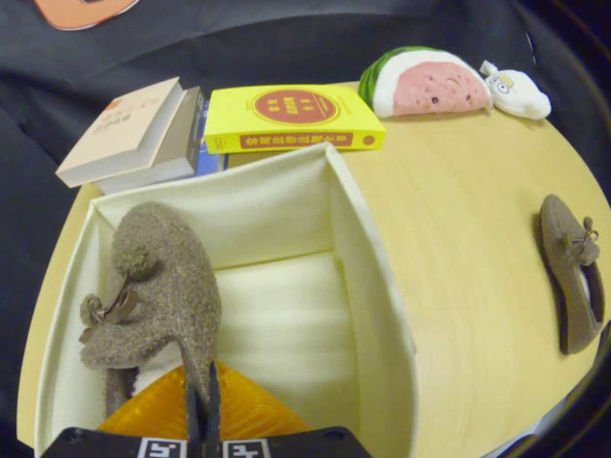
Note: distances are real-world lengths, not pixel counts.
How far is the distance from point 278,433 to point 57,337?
0.452 feet

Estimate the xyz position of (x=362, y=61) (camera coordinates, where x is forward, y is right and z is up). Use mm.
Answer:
(636, 200, 508)

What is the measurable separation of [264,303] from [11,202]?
0.78 meters

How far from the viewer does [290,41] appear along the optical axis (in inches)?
22.24

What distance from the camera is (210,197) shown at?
186 millimetres

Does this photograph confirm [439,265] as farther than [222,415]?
Yes

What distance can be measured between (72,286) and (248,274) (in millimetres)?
169

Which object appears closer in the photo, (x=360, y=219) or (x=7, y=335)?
(x=360, y=219)

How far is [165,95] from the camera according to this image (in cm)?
38.9

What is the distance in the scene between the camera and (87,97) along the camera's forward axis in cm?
50.9

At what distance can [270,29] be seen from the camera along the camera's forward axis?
1.727ft

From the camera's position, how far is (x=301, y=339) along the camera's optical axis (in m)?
0.23

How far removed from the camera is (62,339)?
10.8 centimetres

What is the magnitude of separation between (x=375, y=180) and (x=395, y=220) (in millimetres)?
79

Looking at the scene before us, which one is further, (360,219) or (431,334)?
(431,334)

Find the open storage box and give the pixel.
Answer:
(375,269)

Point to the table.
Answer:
(462, 206)

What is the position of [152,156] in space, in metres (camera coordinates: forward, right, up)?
(0.330, -0.197, 0.116)

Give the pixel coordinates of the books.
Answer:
[294,118]

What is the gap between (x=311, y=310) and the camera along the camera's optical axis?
250 millimetres
